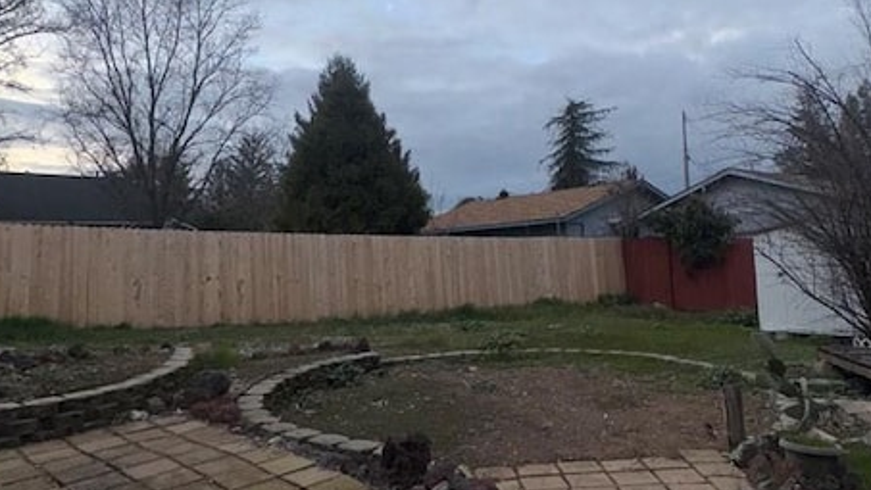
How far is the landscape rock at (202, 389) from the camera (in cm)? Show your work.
Edges: (182, 392), (231, 382)
Real span ~ 36.6 cm
Apparent span = sqrt((231 - 182)**2 + (392 - 382)**2) = 50 px
Focal length ~ 690 px
Distance = focal length * real span / apparent span = 690 * 36.6 / 50 = 505.1 cm
